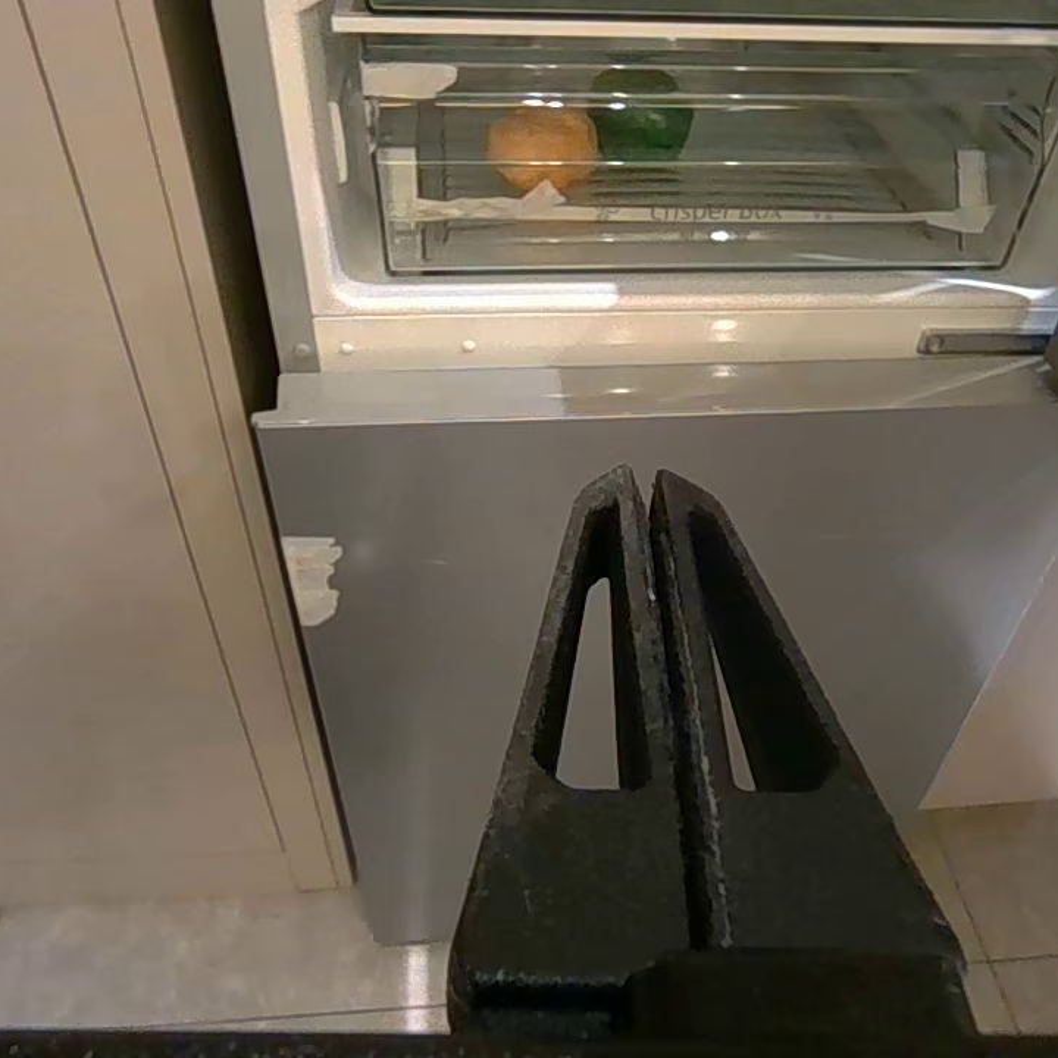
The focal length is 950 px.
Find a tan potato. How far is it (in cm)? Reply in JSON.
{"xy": [541, 146], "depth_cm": 61.4}
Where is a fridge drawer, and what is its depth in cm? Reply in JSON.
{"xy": [707, 229], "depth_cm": 66.9}
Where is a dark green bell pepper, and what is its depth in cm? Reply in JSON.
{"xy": [642, 119], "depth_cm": 61.5}
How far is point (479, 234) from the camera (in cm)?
65.9
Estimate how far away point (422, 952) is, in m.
1.157
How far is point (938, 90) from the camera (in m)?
0.617
